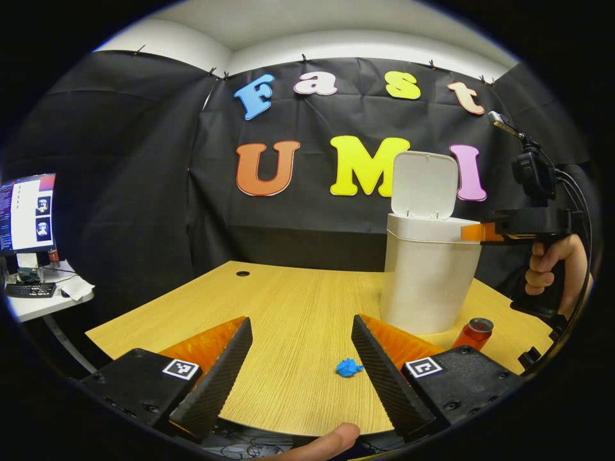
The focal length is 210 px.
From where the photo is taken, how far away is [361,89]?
74.7 cm

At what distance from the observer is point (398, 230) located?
0.35 meters

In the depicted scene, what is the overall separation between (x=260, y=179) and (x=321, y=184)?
0.26 m

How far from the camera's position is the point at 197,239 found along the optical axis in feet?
2.79

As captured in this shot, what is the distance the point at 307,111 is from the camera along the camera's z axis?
79.0cm

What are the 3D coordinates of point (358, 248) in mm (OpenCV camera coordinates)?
(197, 77, 771)

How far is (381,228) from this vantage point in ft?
2.48

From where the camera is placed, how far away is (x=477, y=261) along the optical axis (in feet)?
0.96

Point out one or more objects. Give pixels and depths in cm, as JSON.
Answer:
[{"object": "wooden tabletop", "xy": [295, 301], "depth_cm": 51.9}, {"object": "crumpled blue paper", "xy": [348, 367], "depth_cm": 25.4}]

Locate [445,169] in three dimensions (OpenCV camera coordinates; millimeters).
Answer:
(367, -187, 433)

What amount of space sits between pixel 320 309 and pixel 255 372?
0.853ft

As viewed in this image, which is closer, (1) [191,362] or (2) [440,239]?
(1) [191,362]

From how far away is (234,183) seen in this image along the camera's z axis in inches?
32.69

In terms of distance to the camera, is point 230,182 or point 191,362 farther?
point 230,182

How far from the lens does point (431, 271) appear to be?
0.32 metres

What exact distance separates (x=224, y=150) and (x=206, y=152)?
0.09 m

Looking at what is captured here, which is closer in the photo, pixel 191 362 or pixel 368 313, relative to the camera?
pixel 191 362

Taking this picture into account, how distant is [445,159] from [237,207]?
78.7 centimetres
